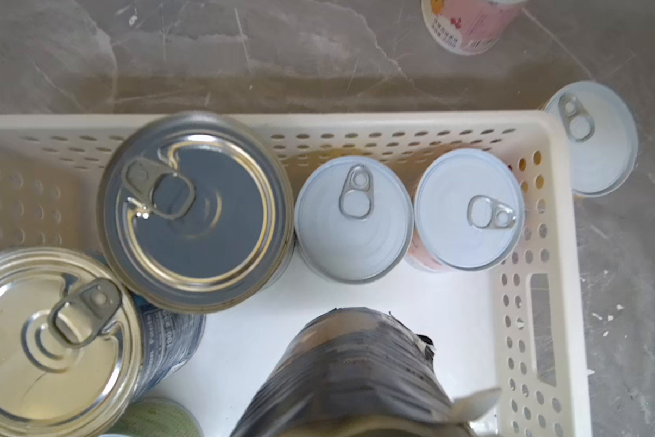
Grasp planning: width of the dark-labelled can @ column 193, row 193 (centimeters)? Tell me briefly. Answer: The span of the dark-labelled can @ column 193, row 193 from edge to edge is 8.6 centimeters.
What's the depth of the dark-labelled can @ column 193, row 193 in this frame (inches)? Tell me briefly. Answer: The range from the camera to the dark-labelled can @ column 193, row 193 is 6.6 inches.
